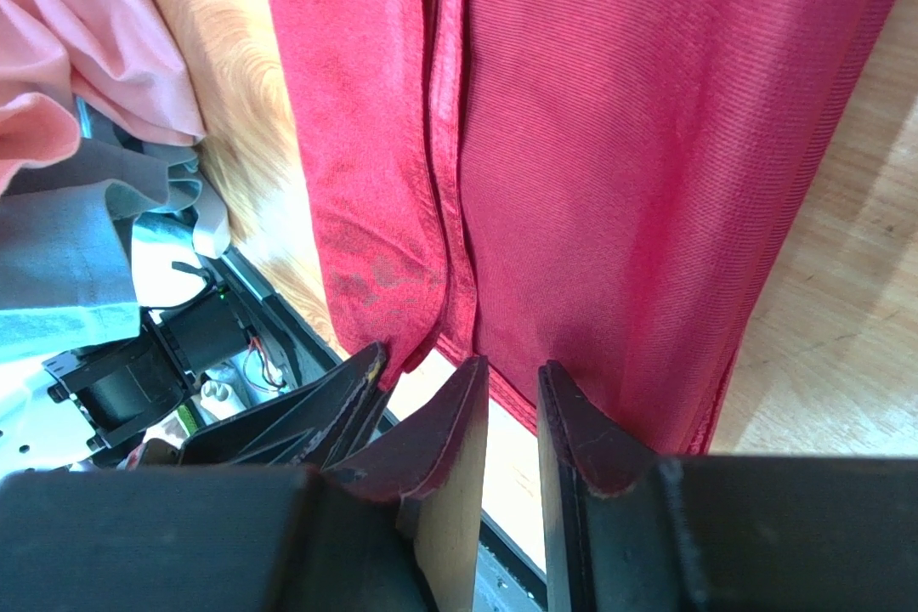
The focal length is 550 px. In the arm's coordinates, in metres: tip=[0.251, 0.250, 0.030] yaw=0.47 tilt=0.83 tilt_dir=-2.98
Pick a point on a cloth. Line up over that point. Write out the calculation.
Cloth: pixel (653, 109)
Going straight down, the gripper lands at: (544, 344)
Gap right in the image ~ 0.026 m
Gap up in the image ~ 0.072 m
Image right, in the arm's axes = (cos(yaw), sin(yaw)) = (cos(0.47), sin(0.47)) = (0.892, 0.453)
Image up, in the arm's axes = (-sin(yaw), cos(yaw)) = (-0.453, 0.892)
Move = gap right * image right + gap up * image up = 0.026 * (0.892, 0.453) + 0.072 * (-0.453, 0.892) = (-0.009, 0.076) m
Target = tip + move = (0.251, 0.250) + (-0.009, 0.076) = (0.242, 0.326) m
Distance to move = sqrt((-0.009)**2 + 0.076**2) = 0.077 m
Lined up already (within 0.02 m)? 0.077 >= 0.02, so no
